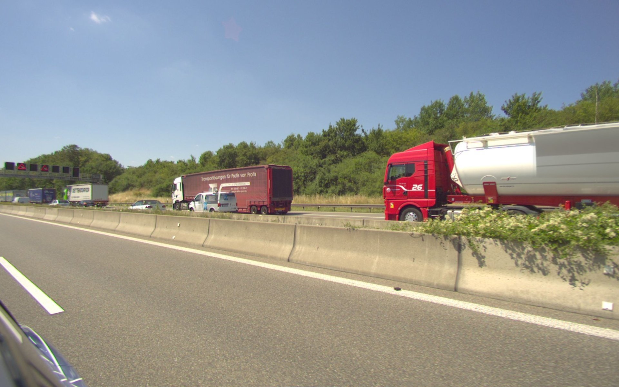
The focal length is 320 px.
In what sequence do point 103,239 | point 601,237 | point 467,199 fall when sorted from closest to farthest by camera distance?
1. point 601,237
2. point 103,239
3. point 467,199

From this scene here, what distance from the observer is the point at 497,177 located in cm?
1205

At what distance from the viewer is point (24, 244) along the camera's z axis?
34.9 feet

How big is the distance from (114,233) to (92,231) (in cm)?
212

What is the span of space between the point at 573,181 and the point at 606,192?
931 millimetres

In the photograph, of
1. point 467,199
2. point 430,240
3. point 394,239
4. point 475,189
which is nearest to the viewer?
point 430,240

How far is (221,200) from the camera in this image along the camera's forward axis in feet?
78.7

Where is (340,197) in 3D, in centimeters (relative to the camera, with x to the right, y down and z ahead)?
(456, 65, 4046)

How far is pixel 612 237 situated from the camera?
388 centimetres

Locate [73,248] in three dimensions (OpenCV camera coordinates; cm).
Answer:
(-701, 163, 973)

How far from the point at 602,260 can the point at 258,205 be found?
2421 centimetres

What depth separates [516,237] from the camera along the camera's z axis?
444 cm

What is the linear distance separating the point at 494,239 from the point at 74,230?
17.2m

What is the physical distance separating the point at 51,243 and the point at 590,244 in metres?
13.8

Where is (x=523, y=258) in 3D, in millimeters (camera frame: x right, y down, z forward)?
(3032, 883, 4452)

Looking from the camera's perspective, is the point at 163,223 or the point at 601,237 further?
the point at 163,223

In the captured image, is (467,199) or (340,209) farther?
(340,209)

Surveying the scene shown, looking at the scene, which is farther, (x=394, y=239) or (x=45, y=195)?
(x=45, y=195)

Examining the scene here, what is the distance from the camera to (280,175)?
1015 inches

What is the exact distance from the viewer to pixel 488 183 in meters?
12.5

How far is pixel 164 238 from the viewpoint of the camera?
11009 millimetres

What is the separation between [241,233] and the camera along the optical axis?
8.53 m

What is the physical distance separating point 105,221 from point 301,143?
46763mm
